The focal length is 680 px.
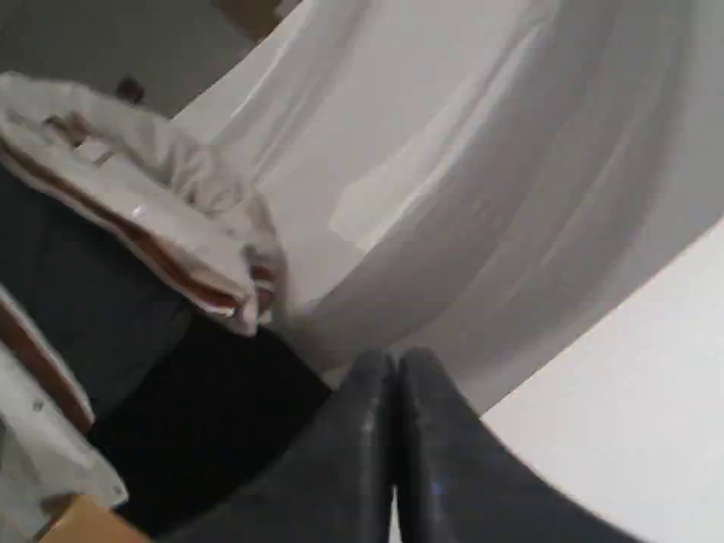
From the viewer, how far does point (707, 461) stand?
48.2 cm

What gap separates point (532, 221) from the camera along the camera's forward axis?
82.4 centimetres

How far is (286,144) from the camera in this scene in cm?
85.4

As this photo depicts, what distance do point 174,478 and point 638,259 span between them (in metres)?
0.605

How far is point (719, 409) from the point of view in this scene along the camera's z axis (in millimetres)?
517

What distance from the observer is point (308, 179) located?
0.855 meters

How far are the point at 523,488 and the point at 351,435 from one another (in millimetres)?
23

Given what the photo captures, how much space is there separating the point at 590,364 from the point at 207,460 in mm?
458

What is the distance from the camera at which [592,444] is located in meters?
0.590

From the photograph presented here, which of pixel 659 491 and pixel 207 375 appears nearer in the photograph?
pixel 659 491

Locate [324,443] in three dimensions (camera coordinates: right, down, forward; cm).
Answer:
(-0.4, 2.1, 8.4)

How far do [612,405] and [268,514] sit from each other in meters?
0.602

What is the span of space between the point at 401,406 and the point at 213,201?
76.7cm

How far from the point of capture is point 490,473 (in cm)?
7.6

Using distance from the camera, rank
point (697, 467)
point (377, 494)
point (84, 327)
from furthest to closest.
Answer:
1. point (84, 327)
2. point (697, 467)
3. point (377, 494)

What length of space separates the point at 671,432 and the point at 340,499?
0.533 meters

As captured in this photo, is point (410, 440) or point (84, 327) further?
point (84, 327)

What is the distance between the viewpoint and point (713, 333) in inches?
23.54

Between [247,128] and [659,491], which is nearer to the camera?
[659,491]

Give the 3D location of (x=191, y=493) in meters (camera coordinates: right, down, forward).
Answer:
(-0.199, 0.260, 0.839)

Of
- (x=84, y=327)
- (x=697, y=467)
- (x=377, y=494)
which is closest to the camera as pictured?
(x=377, y=494)

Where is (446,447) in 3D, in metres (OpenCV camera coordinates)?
(0.010, 0.021, 0.083)

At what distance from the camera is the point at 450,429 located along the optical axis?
0.285 ft
